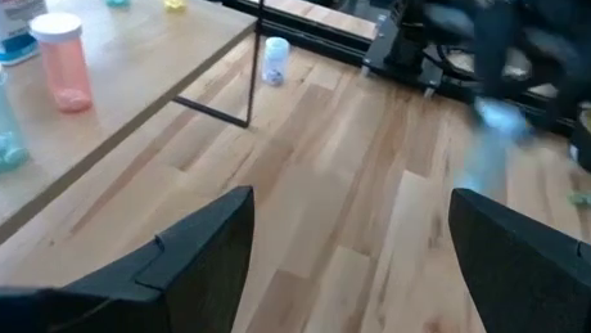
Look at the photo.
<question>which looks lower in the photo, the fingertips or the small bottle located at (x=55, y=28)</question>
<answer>The fingertips are lower in the photo.</answer>
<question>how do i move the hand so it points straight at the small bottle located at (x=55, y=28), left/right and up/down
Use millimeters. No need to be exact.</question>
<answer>Jog 170 millimeters to the left and 31 millimeters up.</answer>
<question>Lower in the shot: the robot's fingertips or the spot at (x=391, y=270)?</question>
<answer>The spot at (x=391, y=270) is lower in the shot.</answer>
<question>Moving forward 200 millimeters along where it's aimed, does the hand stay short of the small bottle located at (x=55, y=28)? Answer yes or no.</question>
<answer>no</answer>
